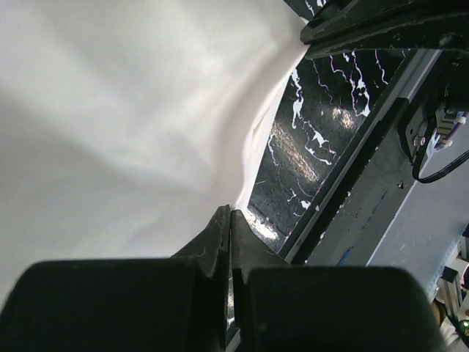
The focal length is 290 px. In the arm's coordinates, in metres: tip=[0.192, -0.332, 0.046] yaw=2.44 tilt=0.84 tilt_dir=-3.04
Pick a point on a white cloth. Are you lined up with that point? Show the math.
White cloth: pixel (139, 104)
Where the gripper would land if lowered vertically: (211, 204)
Error right in the picture ≈ -0.034 m
Error up in the picture ≈ 0.055 m
Picture right, in the arm's axes = (cos(yaw), sin(yaw)) = (cos(2.44), sin(2.44)) = (-0.764, 0.645)
Picture up, in the arm's axes = (-sin(yaw), cos(yaw)) = (-0.645, -0.764)
Move = error right × picture right + error up × picture up = -0.034 × (-0.764, 0.645) + 0.055 × (-0.645, -0.764) = (-0.009, -0.064) m
Target = tip + move = (0.192, -0.332) + (-0.009, -0.064) = (0.183, -0.396) m
Distance to move = √((-0.009)² + (-0.064)²) = 0.065 m
Lined up (within 0.02 m)? 0.065 ≥ 0.02, so no
